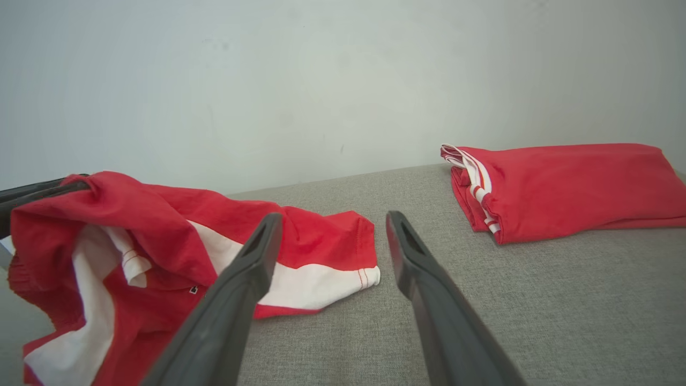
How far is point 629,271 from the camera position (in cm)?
18.3

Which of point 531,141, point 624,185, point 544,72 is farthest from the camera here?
point 531,141

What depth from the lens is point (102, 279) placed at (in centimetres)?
16.3

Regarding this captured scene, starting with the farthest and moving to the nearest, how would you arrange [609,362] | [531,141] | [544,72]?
[531,141]
[544,72]
[609,362]

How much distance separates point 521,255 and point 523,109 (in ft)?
1.292

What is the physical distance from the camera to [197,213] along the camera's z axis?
0.668 ft

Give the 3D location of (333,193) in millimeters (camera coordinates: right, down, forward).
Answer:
(-12, 5, 368)

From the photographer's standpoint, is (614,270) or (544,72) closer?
(614,270)

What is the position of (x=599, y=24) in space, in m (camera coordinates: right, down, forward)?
(0.425, -0.274, 0.409)

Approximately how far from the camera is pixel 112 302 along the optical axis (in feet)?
0.521

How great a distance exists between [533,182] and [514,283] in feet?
0.372

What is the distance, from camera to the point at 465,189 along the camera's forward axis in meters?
0.303

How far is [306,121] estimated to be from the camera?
1.770 ft

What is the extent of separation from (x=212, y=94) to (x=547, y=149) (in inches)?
22.66

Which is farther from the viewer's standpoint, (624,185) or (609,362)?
(624,185)

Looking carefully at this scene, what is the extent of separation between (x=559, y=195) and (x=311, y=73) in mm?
429

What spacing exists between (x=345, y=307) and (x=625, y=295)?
0.639ft

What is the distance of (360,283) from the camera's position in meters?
0.212

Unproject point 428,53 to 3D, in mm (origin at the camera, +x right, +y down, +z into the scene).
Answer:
(152, -241, 461)

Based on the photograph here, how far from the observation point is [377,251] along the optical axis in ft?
0.810

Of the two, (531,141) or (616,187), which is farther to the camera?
(531,141)

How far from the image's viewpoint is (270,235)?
9.3 cm

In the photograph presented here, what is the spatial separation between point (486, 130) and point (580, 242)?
1.151ft
